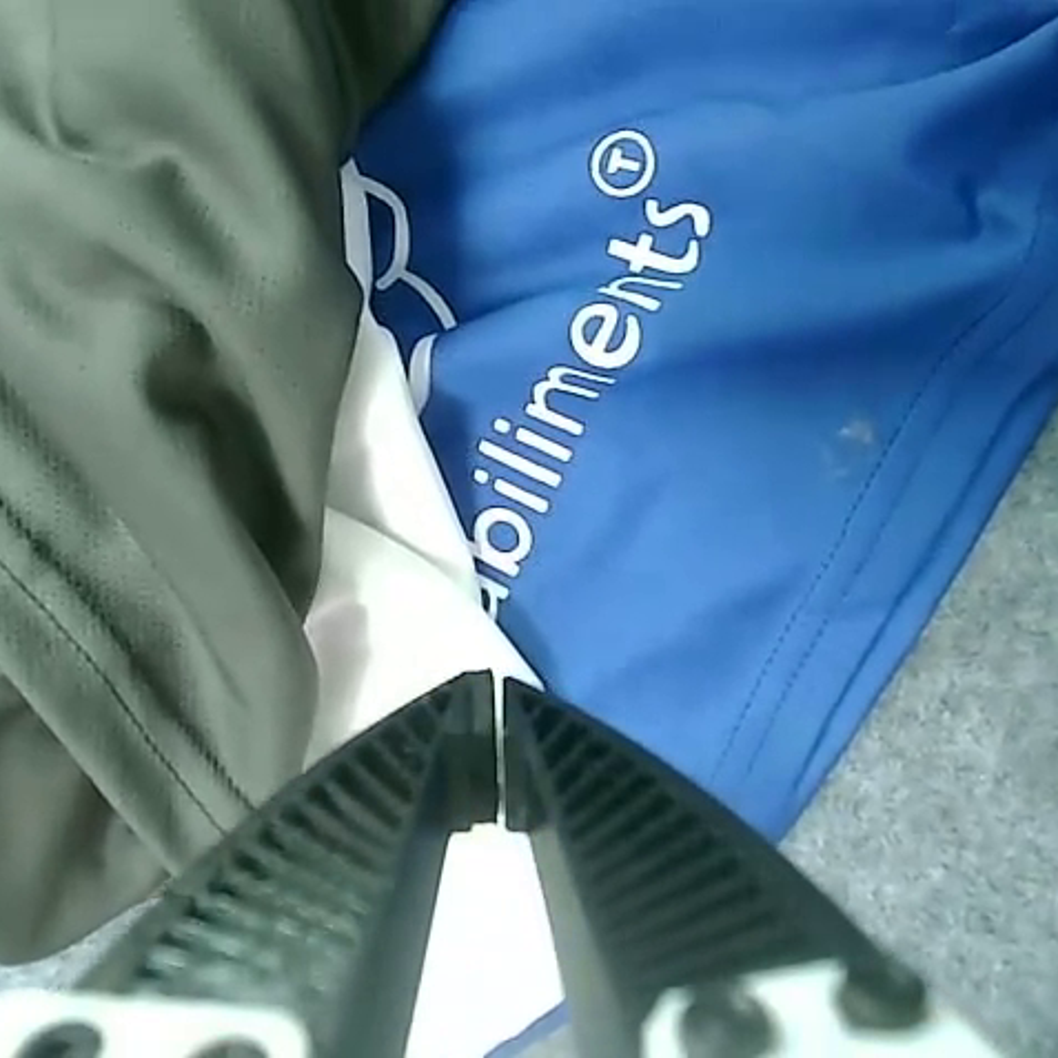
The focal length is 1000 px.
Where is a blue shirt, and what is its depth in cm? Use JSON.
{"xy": [799, 327], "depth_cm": 19.2}
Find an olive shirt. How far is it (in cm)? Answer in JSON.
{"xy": [69, 393], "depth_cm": 16.1}
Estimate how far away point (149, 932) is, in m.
0.084
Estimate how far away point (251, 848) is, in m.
0.095
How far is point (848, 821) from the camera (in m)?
0.216
